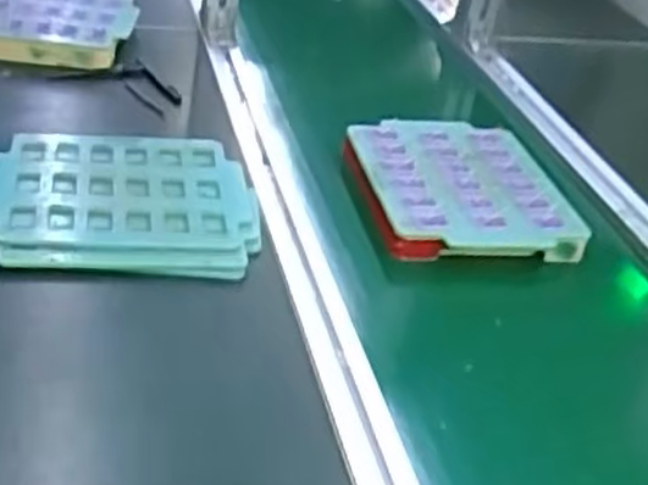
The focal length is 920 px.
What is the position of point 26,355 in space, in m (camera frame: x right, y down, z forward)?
(-0.206, 0.079, 0.620)

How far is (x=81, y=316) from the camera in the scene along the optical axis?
67.0 cm

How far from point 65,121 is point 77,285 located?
0.841ft

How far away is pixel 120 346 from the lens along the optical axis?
2.125ft

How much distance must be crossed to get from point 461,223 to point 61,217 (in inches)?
13.55

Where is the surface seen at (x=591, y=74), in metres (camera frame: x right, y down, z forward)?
(0.359, -0.228, 1.299)

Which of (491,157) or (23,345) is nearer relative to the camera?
(23,345)

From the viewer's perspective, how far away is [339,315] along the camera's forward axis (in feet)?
2.246

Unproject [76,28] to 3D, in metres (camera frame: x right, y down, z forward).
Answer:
(-0.290, -0.252, 1.054)

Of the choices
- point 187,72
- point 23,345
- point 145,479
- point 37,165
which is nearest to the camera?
point 145,479

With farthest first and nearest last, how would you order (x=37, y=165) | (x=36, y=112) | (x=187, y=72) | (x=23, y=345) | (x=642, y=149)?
(x=642, y=149), (x=187, y=72), (x=36, y=112), (x=37, y=165), (x=23, y=345)

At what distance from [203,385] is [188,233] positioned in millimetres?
162

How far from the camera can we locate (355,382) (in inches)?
25.39

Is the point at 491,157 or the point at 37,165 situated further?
the point at 491,157

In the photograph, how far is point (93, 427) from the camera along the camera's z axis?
0.579 m

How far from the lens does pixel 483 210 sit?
84.5 cm

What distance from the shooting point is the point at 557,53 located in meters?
1.321

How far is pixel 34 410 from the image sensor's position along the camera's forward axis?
578mm

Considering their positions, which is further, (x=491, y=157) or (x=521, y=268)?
(x=491, y=157)

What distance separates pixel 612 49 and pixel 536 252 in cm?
56.7

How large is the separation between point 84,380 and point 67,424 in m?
0.041

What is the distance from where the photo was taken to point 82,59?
1.007 meters

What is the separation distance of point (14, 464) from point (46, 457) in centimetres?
2.0
